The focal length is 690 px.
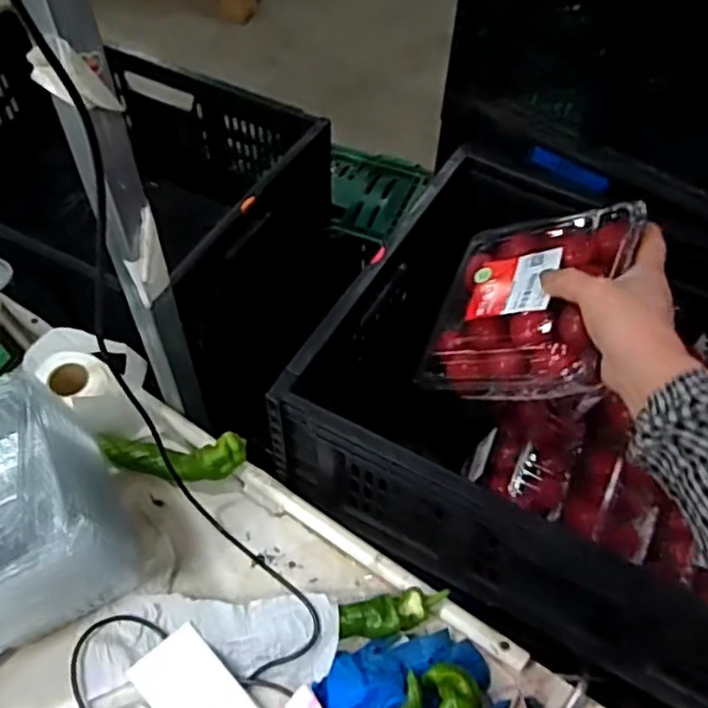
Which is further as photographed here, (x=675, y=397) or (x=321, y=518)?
(x=321, y=518)

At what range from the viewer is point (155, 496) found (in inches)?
27.08

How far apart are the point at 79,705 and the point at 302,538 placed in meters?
0.254

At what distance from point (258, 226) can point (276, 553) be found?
0.463 m

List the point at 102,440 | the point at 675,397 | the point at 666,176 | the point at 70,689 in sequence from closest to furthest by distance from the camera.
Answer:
1. the point at 675,397
2. the point at 70,689
3. the point at 102,440
4. the point at 666,176

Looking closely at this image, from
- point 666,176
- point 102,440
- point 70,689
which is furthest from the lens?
point 666,176

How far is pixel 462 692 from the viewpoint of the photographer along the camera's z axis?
0.558m

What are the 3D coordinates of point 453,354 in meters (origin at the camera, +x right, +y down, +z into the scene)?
(0.086, 0.006, 0.612)

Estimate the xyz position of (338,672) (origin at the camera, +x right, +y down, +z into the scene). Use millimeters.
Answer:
(-14, 283, 570)

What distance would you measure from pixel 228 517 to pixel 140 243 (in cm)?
28.0

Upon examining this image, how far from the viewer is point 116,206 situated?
528 millimetres

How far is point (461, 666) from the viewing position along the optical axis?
58.2 centimetres

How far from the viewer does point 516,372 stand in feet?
1.879

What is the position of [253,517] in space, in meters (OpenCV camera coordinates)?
(-0.102, 0.169, 0.674)

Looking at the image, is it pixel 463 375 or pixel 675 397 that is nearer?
pixel 675 397

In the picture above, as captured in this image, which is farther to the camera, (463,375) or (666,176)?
(666,176)

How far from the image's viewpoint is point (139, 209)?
1.775 feet

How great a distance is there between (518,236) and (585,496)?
244 millimetres

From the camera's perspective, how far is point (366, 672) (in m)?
0.568

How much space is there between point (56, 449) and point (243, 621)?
0.220m

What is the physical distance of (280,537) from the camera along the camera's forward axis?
664 mm

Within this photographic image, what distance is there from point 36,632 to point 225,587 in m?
0.173

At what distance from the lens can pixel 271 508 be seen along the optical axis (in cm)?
67.8
